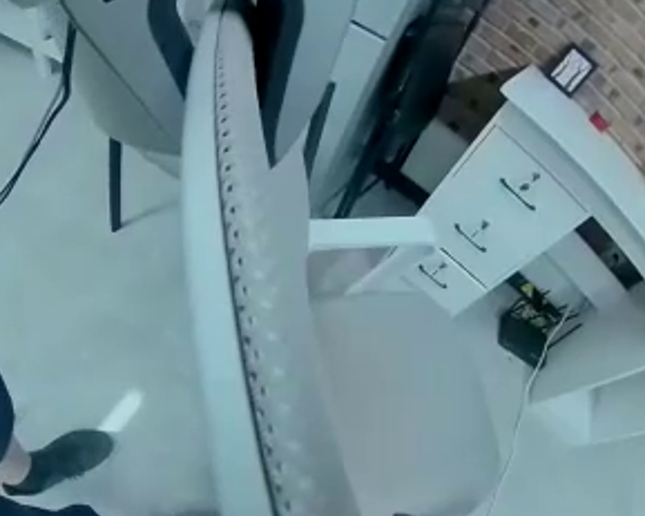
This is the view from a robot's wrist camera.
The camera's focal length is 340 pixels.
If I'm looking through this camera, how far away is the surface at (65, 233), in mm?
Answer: 929 mm.
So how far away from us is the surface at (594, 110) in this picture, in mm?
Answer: 946 mm.
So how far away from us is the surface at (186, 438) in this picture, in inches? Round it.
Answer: 28 in.
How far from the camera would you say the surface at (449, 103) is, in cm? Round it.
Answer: 122 cm.
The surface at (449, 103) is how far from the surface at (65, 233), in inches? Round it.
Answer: 54 in.
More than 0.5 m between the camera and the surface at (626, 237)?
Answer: Yes.
